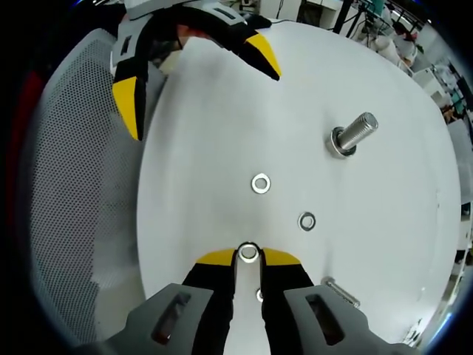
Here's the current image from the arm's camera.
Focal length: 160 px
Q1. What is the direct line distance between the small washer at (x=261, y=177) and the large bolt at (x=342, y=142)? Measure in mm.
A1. roughly 94 mm

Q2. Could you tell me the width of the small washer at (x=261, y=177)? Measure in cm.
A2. roughly 1.9 cm

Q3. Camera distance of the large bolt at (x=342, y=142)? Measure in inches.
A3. roughly 5.3 in

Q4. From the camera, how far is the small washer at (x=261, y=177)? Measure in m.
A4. roughly 0.155 m

